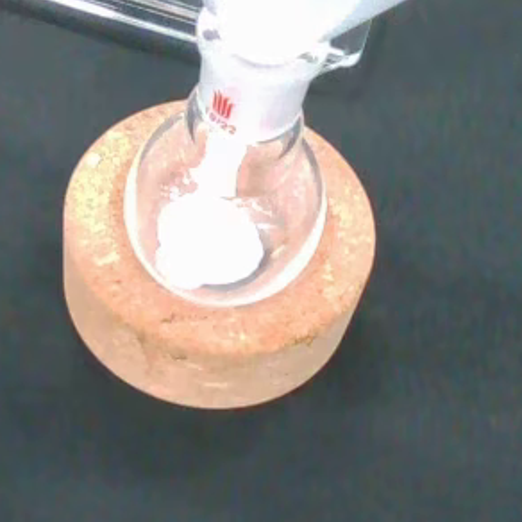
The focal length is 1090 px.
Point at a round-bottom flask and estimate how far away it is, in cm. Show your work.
Location: (226, 218)
Edge pixels: (148, 141), (324, 195)
Size in pixels = sqrt((324 - 148)**2 + (195 - 141)**2) = 184 px
Physical size ~ 4.4 cm
Distance = focal length * physical size / size in pixels = 1090 * 4.4 / 184 = 26.1 cm
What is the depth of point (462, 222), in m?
0.32
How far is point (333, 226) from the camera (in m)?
0.27
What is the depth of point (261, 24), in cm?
20.5
